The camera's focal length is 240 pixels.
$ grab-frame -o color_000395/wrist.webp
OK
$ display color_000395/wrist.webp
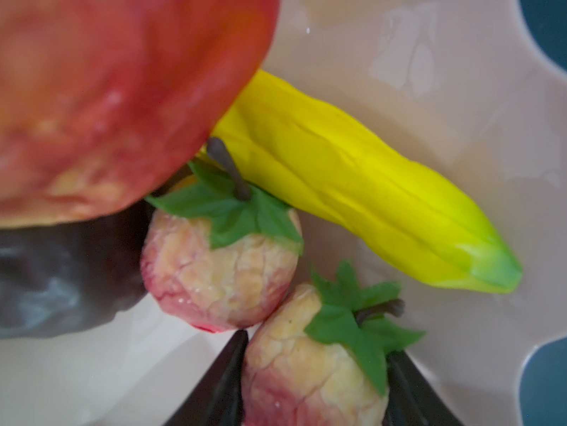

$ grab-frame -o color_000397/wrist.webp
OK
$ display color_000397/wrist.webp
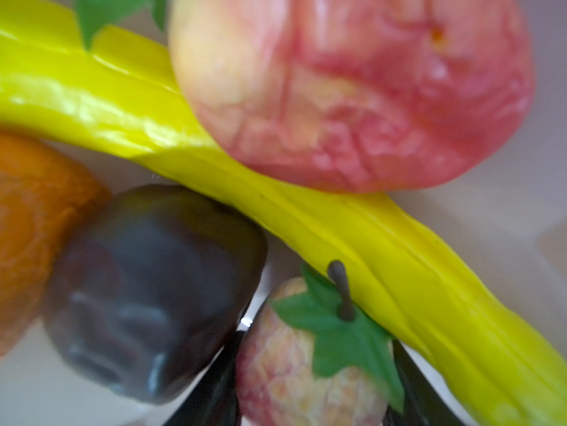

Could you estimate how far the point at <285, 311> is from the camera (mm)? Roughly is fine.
By my estimate, the point at <285, 311> is 68 mm from the camera.
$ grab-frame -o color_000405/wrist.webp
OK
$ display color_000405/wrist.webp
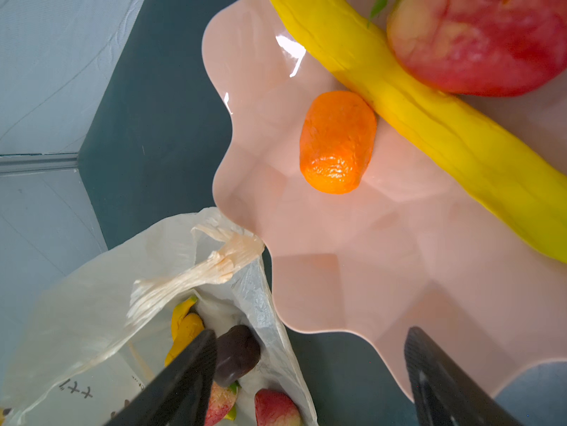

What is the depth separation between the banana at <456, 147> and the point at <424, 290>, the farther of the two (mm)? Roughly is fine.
Along the optical axis, the point at <424, 290> is offset behind the banana at <456, 147> by 27 mm.
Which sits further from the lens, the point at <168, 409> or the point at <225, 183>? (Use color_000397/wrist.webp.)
Of the two, the point at <225, 183> and the point at <168, 409>, the farther is the point at <168, 409>.
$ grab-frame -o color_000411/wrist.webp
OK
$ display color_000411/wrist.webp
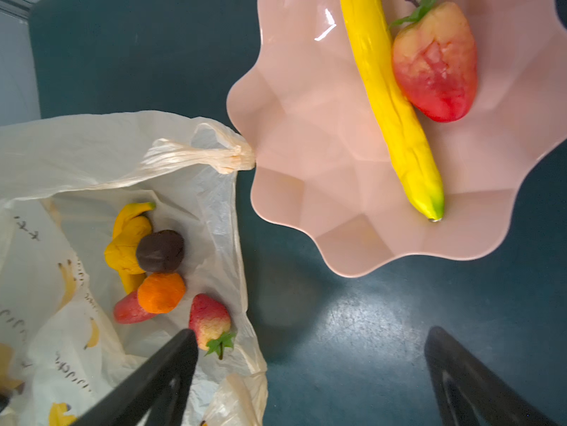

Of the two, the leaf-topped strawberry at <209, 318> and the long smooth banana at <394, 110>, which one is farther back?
Of the pair the leaf-topped strawberry at <209, 318> and the long smooth banana at <394, 110>, the one farther out is the leaf-topped strawberry.
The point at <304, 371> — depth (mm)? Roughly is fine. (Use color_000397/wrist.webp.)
The estimated depth of the point at <304, 371> from the camera is 61 mm.
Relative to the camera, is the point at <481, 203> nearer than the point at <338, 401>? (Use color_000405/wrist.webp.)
yes
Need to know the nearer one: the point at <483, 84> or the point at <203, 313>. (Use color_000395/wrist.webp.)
Of the point at <483, 84> and the point at <203, 313>, the lower depth value goes to the point at <483, 84>.
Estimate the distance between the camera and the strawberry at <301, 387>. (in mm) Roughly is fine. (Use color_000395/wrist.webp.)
By my estimate, the strawberry at <301, 387> is 64 mm from the camera.
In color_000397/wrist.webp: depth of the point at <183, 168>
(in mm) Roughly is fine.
The point at <183, 168> is at a depth of 66 mm.
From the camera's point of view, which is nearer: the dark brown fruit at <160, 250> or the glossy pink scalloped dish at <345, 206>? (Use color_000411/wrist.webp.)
Between the dark brown fruit at <160, 250> and the glossy pink scalloped dish at <345, 206>, the one more in the foreground is the glossy pink scalloped dish.
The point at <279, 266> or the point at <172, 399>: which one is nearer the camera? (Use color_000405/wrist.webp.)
Of the point at <279, 266> and the point at <172, 399>, the camera is closer to the point at <172, 399>.
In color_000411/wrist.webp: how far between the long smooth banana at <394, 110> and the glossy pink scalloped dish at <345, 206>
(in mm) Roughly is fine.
Straight-line distance, the long smooth banana at <394, 110> to the glossy pink scalloped dish at <345, 206>: 88 mm.
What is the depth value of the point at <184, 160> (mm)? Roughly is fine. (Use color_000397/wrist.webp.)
The range from the camera to the point at <184, 160> is 64 mm.
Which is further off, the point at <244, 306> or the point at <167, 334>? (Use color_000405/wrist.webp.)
Of the point at <244, 306> and the point at <167, 334>, the more remote from the camera is the point at <167, 334>.
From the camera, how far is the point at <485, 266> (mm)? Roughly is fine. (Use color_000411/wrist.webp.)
The depth of the point at <485, 266> is 194 mm.
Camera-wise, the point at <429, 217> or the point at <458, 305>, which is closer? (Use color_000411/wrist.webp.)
Comparing the point at <429, 217> and the point at <458, 305>, the smaller distance from the camera belongs to the point at <429, 217>.
